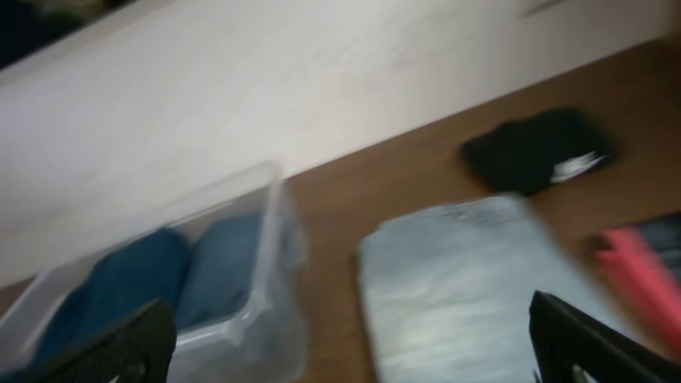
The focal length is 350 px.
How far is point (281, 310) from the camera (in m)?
0.364
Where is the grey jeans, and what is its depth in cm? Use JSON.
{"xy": [458, 261], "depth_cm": 35.9}
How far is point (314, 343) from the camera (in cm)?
40.3
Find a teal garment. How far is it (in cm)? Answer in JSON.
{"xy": [138, 276], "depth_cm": 45.3}
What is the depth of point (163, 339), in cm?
8.9
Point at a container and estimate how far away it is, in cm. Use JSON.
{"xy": [247, 347], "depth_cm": 30.6}
